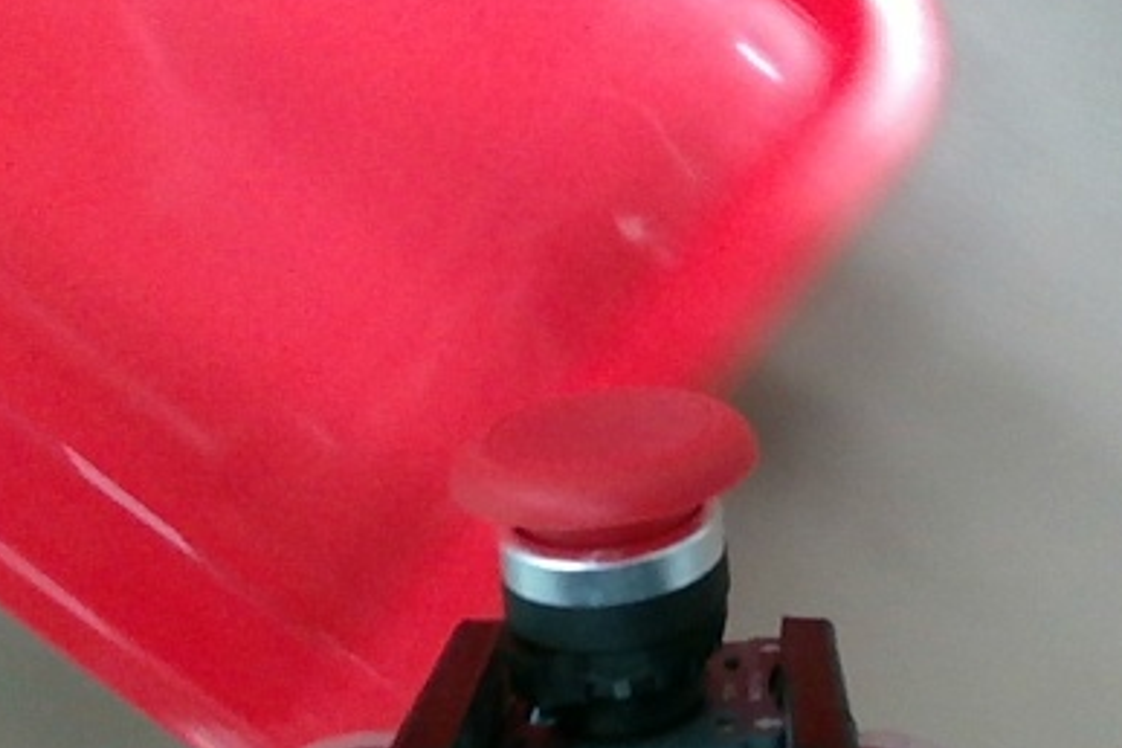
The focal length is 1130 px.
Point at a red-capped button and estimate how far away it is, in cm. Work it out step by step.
Location: (595, 465)
Edges: (456, 468), (749, 468)
Size in pixels = 749 - 456 = 293 px
Actual size ≈ 3.8 cm
Distance = focal length * actual size / size in pixels = 1130 * 3.8 / 293 = 14.7 cm
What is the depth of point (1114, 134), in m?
0.272
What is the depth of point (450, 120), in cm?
28.2
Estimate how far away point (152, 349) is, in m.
0.297
